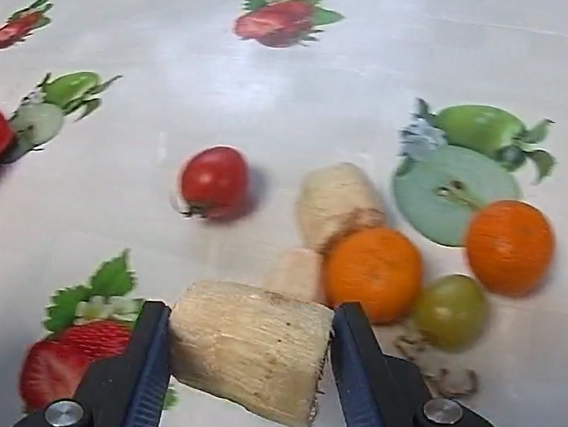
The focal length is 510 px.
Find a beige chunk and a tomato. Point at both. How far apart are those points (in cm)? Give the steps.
Beige chunk: pixel (246, 345), depth ~ 10.4 cm
Tomato: pixel (214, 179), depth ~ 22.1 cm
Difference in the image plane ~ 3.8 cm
Depth difference = 22.1 - 10.4 = 11.7 cm
Straight-line distance = sqrt(difference in the image plane**2 + depth difference**2) = sqrt(3.8**2 + 11.7**2) = 12.3 cm
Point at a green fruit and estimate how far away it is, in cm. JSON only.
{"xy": [450, 311], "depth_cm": 16.3}
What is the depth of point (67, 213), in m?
0.261
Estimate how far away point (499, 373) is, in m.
0.162
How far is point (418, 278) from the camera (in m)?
0.172
